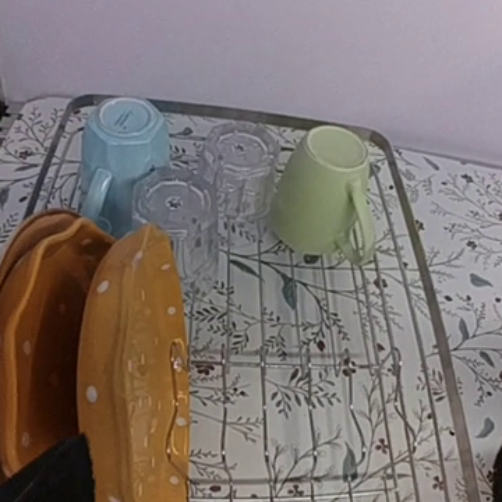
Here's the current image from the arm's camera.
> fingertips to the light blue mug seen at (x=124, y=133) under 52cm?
Yes.
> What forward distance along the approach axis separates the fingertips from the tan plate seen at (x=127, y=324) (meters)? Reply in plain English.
The tan plate seen at (x=127, y=324) lies ahead of the gripper tips, along the gripper axis, by 0.091m.
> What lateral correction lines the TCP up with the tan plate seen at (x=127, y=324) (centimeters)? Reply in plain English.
The horizontal offset in the image from the tool tip to the tan plate seen at (x=127, y=324) is 7.0cm to the left.
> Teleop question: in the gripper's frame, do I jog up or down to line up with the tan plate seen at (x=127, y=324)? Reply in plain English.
To aim directly at the tan plate seen at (x=127, y=324), the end effector must shift, in its own frame, down.
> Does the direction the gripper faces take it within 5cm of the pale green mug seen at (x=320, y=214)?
No.
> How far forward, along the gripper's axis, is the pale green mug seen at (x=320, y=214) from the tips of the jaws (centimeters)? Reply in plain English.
The gripper's remaining advance to be level with the pale green mug seen at (x=320, y=214) is 31.4cm.
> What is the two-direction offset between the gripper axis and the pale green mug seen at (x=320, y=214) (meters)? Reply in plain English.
The in-plane displacement from the gripper axis to the pale green mug seen at (x=320, y=214) amounts to 0.022m to the right and 0.079m down.
